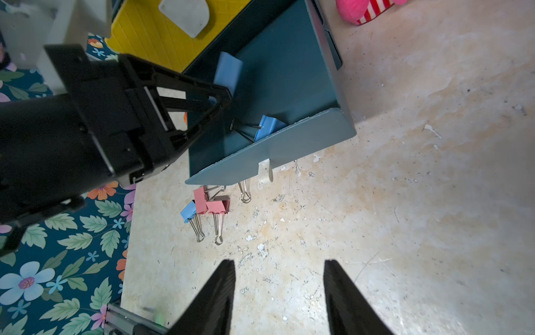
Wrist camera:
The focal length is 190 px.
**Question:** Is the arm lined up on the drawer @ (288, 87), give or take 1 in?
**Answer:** no

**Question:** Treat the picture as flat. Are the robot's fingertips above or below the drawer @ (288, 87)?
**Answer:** In the picture, the robot's fingertips are below the drawer @ (288, 87).

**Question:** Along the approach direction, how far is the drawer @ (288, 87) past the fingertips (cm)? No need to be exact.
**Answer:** The drawer @ (288, 87) is 16 cm ahead.

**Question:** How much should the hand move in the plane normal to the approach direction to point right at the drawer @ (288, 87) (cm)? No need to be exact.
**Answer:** Go 1 cm right and 6 cm up.

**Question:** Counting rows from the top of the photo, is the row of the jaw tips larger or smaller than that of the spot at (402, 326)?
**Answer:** The row number is smaller for the jaw tips.

